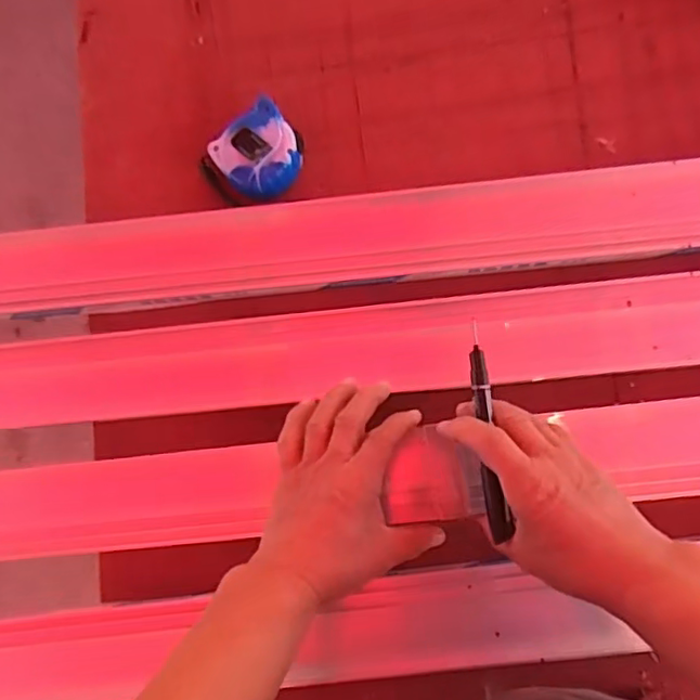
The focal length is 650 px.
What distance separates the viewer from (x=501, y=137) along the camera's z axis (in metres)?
0.56

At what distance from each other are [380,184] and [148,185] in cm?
20.5

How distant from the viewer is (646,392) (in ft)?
1.66

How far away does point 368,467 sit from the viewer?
1.479ft

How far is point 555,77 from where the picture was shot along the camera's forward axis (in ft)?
1.83

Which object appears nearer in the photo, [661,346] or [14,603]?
[661,346]

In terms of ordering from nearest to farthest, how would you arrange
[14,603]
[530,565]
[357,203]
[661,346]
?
[530,565] < [661,346] < [357,203] < [14,603]

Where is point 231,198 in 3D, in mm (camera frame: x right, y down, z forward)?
(-102, -130, 560)

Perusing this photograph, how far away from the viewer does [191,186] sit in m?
0.57

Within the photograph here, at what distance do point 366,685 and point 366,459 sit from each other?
189mm

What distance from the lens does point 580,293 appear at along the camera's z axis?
1.707 feet

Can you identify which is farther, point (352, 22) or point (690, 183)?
point (352, 22)

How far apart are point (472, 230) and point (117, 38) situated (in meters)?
0.37

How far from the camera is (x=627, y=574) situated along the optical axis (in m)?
0.37

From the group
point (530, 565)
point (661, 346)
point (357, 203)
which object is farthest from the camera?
point (357, 203)

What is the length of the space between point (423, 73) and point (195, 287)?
0.28 meters

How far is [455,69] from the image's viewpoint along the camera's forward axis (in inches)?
22.61

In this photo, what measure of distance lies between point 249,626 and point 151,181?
39.1 cm

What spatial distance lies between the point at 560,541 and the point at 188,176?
42.1 centimetres

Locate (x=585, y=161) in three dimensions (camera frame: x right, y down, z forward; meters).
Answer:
(0.197, -0.157, 0.545)

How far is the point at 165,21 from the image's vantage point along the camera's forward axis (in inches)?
23.79

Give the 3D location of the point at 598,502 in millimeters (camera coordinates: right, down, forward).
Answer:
(151, 92, 395)

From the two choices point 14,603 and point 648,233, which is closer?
point 648,233
